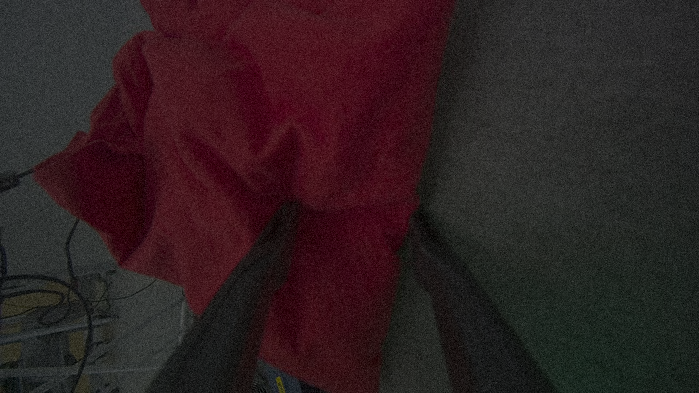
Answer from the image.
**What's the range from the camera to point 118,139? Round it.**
0.15 meters

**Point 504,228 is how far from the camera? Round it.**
0.07 meters

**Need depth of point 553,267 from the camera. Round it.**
0.07 meters

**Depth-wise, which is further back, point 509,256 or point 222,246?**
point 222,246

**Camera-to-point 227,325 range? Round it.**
0.06 meters

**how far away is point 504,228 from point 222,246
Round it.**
0.11 meters

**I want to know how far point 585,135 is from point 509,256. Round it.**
0.04 meters

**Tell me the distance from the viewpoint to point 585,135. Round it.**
0.06 meters

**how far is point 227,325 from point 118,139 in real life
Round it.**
0.15 meters

